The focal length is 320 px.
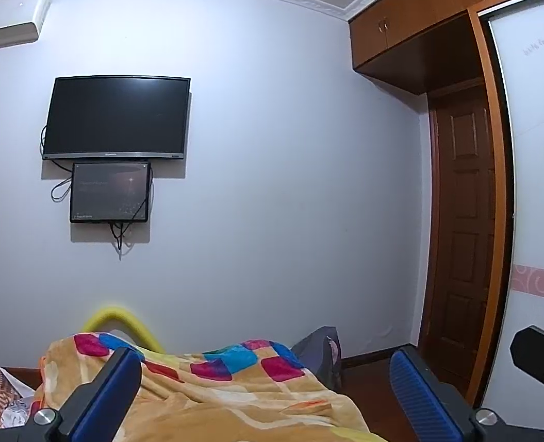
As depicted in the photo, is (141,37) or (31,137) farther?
(141,37)

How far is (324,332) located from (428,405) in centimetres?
166.6

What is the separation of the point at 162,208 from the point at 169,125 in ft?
1.353

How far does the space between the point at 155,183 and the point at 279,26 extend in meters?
1.266

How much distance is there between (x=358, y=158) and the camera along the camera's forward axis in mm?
1967

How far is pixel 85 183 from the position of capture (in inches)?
51.19

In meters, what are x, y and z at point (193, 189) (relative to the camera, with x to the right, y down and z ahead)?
(-0.394, -0.163, 1.575)

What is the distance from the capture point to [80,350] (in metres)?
0.671

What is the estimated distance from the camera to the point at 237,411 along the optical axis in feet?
1.785

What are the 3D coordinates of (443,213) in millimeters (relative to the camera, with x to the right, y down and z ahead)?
(1213, -89, 2022)

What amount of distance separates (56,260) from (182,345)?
80.0 centimetres

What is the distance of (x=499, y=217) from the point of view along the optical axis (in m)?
1.014

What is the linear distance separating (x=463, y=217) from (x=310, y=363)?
4.506 ft

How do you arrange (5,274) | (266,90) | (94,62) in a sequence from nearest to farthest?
(5,274) < (94,62) < (266,90)

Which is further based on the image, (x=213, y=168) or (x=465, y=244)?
(x=465, y=244)

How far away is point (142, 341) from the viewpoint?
1426mm

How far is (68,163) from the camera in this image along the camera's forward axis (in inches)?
52.27

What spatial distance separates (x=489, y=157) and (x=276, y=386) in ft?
6.045

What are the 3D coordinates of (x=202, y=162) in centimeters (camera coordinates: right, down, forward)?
(-35.2, -30.9, 159.4)

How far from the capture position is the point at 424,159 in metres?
2.200

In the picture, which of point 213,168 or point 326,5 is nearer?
point 213,168

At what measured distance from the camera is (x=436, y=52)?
150.5cm

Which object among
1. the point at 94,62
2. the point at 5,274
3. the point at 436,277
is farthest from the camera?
the point at 436,277
